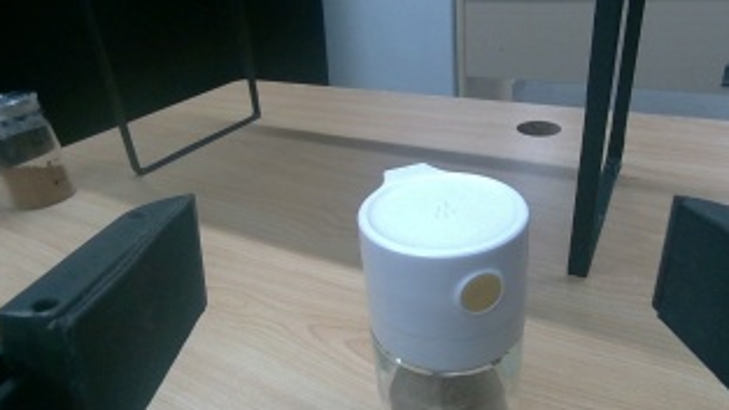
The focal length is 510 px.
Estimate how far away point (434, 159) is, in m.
0.655
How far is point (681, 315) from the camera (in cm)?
9.2
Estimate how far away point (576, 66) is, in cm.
184.4
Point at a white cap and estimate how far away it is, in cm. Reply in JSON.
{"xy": [441, 220], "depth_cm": 20.5}
